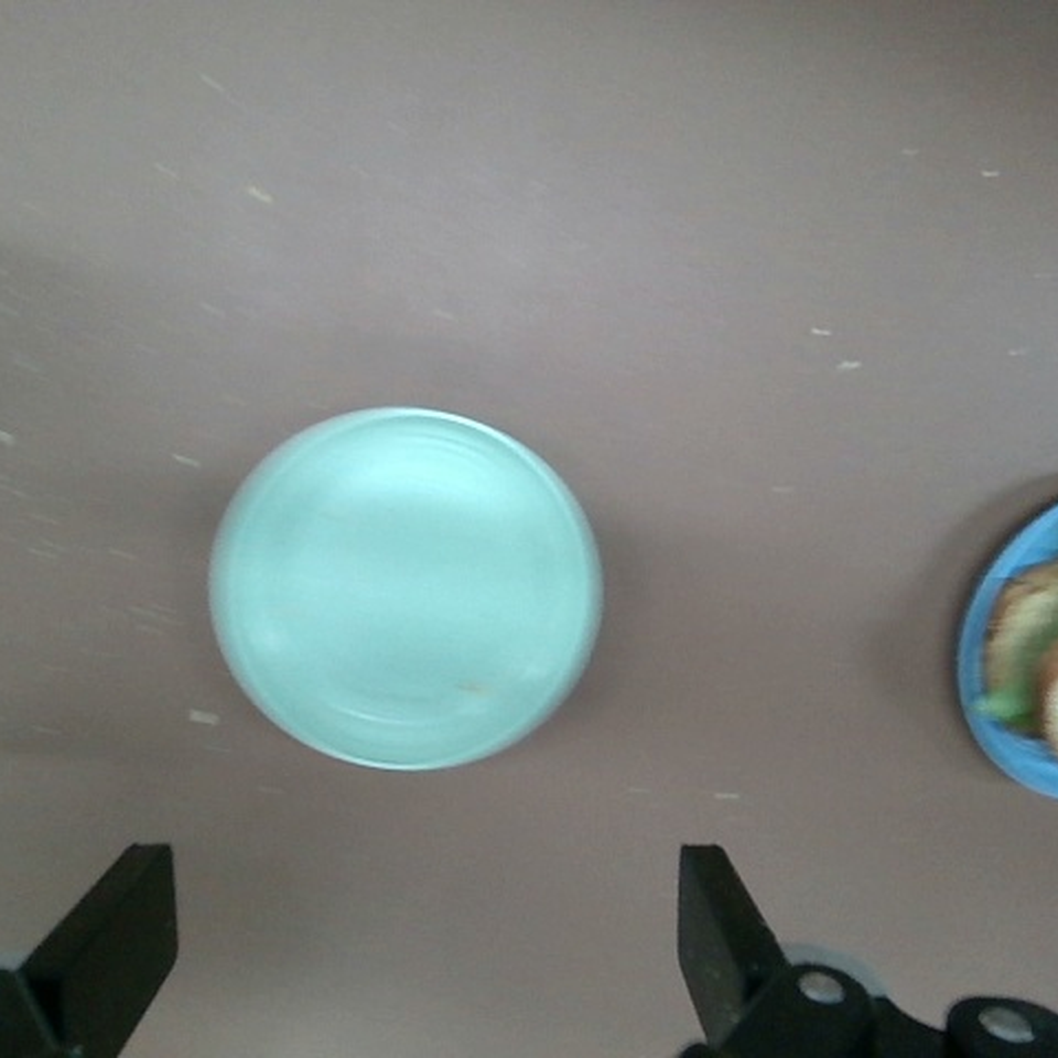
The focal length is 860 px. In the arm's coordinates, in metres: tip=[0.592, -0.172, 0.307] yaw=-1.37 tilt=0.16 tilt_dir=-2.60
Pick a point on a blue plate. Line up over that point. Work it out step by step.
Blue plate: pixel (411, 585)
Going straight down, the gripper lands at: (432, 519)
Gap right in the image ≈ -0.014 m
Gap up in the image ≈ -0.037 m
Image right, in the arm's axes = (cos(yaw), sin(yaw)) = (cos(-1.37), sin(-1.37)) = (0.199, -0.980)
Image up, in the arm's axes = (-sin(yaw), cos(yaw)) = (0.980, 0.199)
Move = gap right × image right + gap up × image up = -0.014 × (0.199, -0.980) + (-0.037) × (0.980, 0.199) = (-0.039, 0.006) m
Goal = tip + move = (0.592, -0.172) + (-0.039, 0.006) = (0.553, -0.166) m
Length of the move = √((-0.039)² + 0.006²) = 0.039 m
Lined up before moving (within 0.02 m)? 0.039 ≥ 0.02, so no
